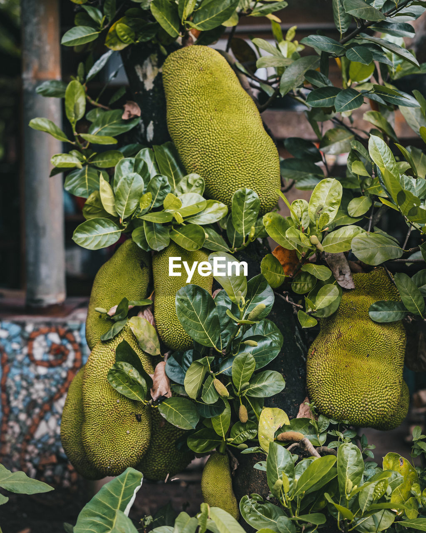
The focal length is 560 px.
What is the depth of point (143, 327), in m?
1.235
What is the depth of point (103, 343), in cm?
127.6
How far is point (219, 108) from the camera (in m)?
1.269
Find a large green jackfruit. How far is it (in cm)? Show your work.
Position in the image: (218, 127)
Opposite edges: (177, 50), (264, 211)
Apparent size = √((264 - 177)² + (211 - 50)²) = 183 px
Real size ≈ 41.5 cm
Depth = focal length · real size / apparent size = 560 · 41.5 / 183 = 127.0 cm
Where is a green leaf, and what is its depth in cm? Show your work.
Position in the image: (198, 315)
Opposite edges: (184, 287), (213, 347)
Apparent size = √((213 - 184)² + (347 - 287)²) = 67 px
Real size ≈ 13.5 cm
Depth = focal length · real size / apparent size = 560 · 13.5 / 67 = 112.8 cm
